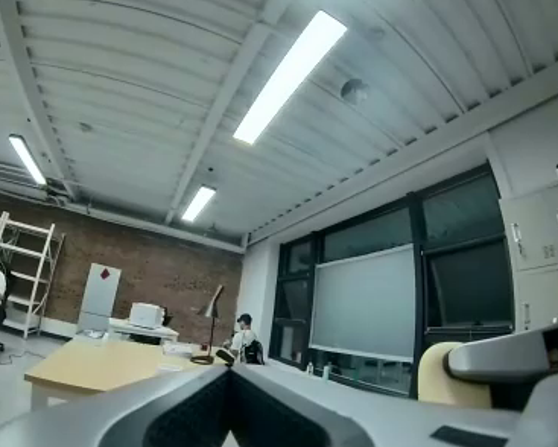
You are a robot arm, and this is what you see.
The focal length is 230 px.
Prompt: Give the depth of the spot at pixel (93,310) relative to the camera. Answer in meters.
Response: 2.761 m

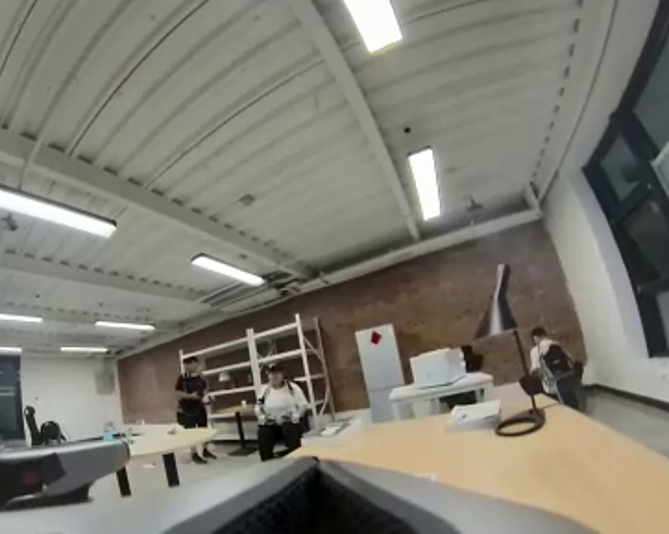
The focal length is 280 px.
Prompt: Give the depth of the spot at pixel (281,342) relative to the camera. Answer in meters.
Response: 4.906 m

